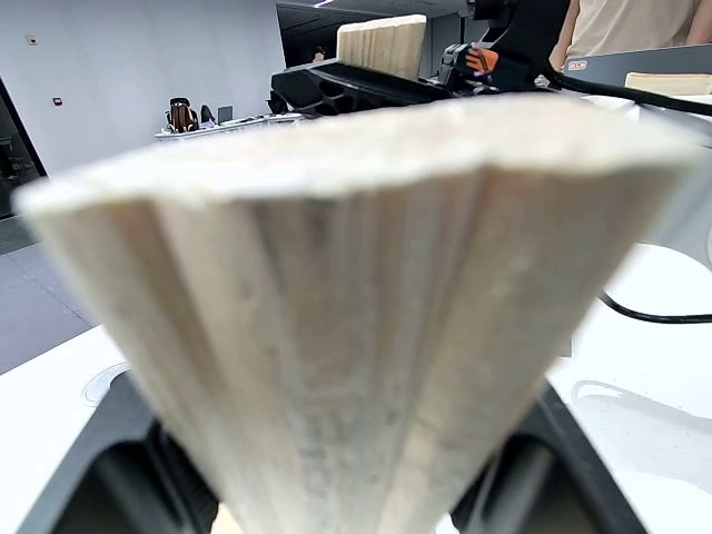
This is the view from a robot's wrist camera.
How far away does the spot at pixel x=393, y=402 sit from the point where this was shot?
approximately 4.8 cm
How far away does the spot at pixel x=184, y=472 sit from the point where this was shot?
approximately 5.7 cm
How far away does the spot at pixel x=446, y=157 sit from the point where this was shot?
approximately 3.9 cm
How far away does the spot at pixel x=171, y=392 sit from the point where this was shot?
approximately 4.9 cm
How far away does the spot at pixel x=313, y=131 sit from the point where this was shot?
approximately 5.1 cm
